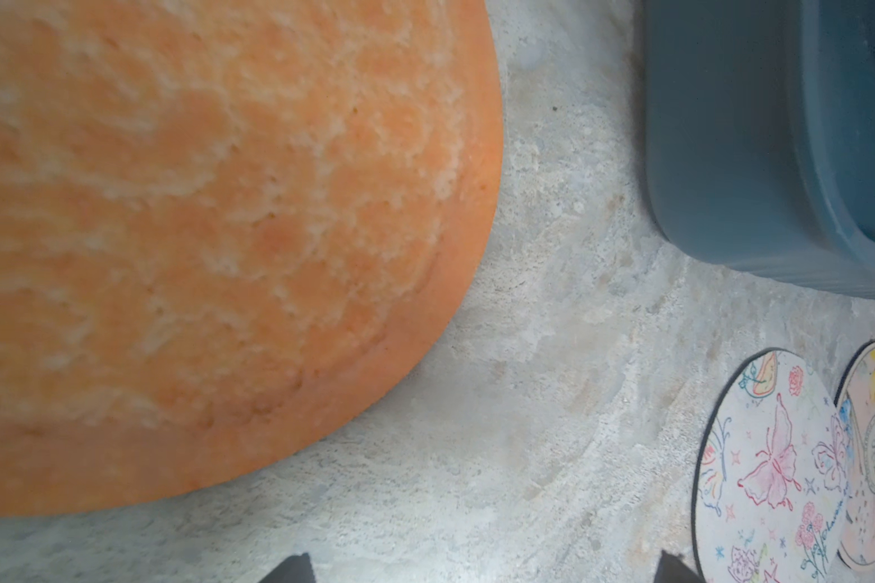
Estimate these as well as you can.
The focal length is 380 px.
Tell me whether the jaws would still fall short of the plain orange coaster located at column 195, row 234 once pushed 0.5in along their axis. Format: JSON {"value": true}
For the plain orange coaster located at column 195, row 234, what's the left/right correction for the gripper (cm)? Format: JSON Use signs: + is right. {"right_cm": -7.1}
